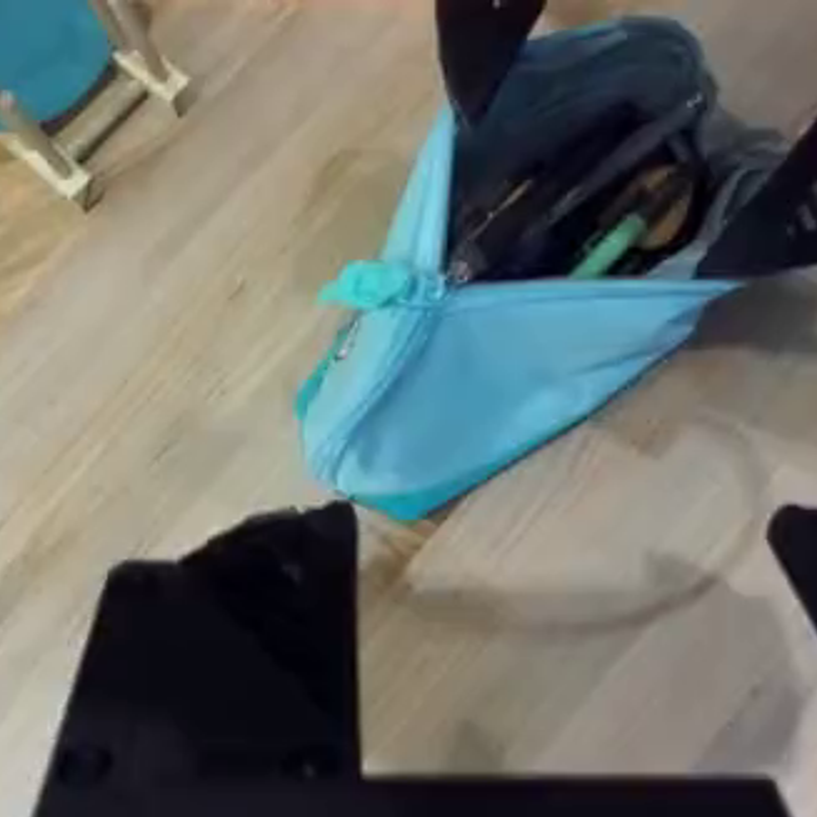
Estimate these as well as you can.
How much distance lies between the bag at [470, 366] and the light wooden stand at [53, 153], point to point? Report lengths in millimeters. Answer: 229 millimeters
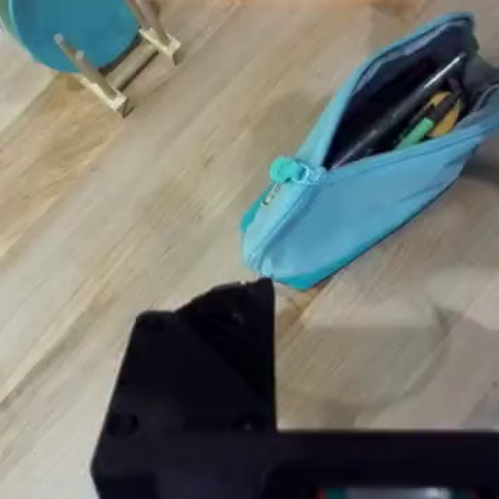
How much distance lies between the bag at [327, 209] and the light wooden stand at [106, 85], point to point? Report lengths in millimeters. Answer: 226 millimeters
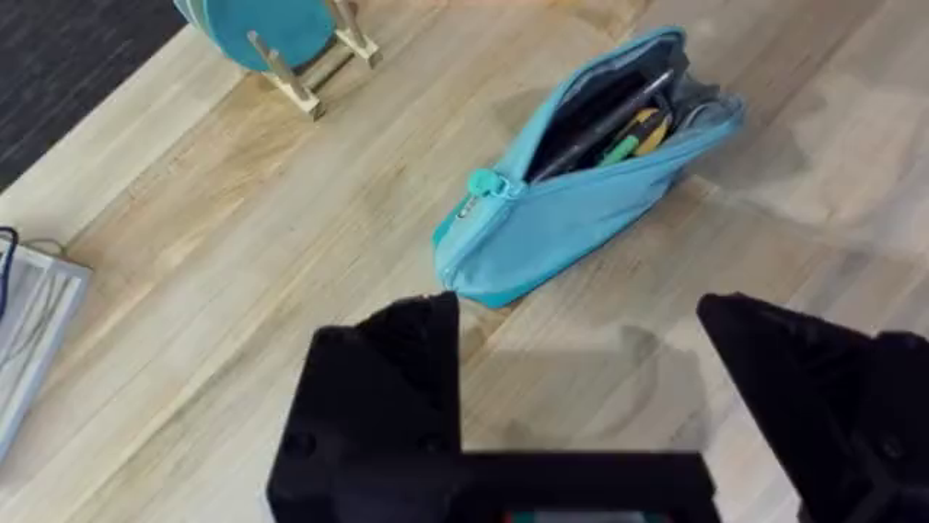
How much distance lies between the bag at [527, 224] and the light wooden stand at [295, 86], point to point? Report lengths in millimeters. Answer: 227 millimeters
